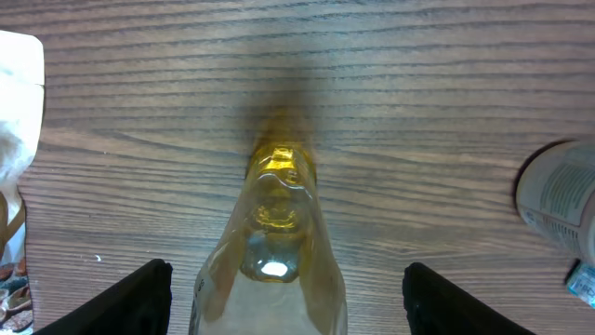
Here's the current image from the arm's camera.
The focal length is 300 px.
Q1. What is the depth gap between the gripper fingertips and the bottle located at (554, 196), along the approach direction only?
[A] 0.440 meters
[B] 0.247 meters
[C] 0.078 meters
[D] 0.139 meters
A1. C

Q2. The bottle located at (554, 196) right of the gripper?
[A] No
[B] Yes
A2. B

